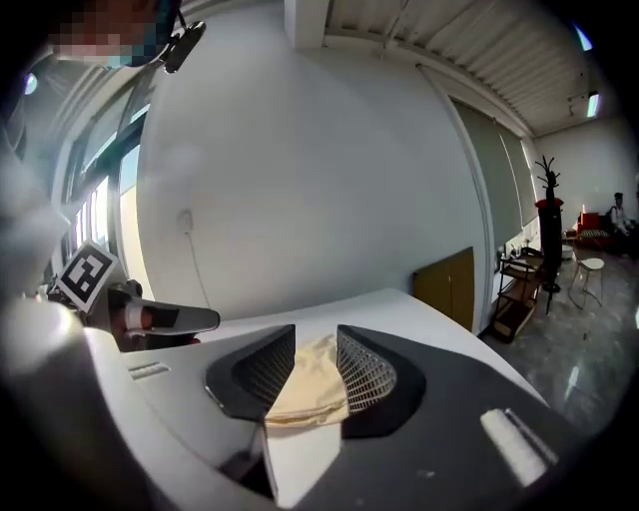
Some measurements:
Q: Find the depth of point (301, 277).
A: 67.3 cm
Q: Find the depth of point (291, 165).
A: 64.2 cm
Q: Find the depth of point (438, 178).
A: 73.8 cm
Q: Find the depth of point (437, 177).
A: 73.7 cm
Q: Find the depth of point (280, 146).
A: 62.9 cm
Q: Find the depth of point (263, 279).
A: 65.6 cm
